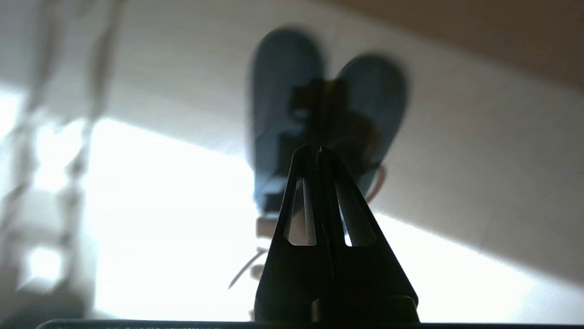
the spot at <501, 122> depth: 424 mm
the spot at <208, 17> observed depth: 434 mm
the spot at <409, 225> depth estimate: 441 mm
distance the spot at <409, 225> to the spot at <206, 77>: 377 mm
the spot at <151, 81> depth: 444 mm
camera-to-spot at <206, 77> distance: 440 mm
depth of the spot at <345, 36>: 427 mm
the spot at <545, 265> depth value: 435 mm
